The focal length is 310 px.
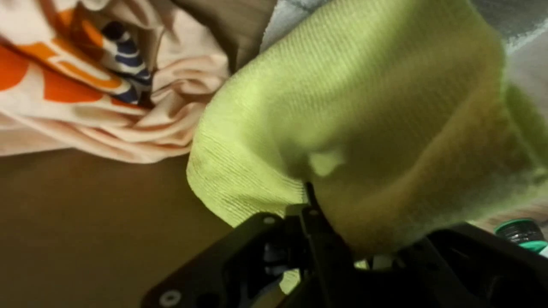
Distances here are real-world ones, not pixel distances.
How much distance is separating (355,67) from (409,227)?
75 millimetres

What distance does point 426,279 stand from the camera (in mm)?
82

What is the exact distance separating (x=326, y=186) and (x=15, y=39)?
141mm

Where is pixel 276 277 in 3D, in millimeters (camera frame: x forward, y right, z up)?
(122, 0, -47)

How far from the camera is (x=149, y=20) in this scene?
0.158 metres

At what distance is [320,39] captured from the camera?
14.5 centimetres

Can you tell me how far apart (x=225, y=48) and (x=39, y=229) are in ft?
0.469

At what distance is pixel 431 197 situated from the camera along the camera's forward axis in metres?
0.100

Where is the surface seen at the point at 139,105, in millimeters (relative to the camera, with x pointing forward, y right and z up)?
(185, -80, 30)

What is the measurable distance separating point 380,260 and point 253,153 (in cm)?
9.1

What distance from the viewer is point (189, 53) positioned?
181 mm

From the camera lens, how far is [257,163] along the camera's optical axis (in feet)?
0.577

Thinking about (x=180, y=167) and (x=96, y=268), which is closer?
(x=96, y=268)

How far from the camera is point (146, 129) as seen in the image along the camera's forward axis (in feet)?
0.619

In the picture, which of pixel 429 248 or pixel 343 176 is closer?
pixel 429 248

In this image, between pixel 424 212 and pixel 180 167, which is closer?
pixel 424 212

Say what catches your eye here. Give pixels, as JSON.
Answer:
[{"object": "cloth", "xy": [385, 77]}]

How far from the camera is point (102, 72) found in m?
0.149
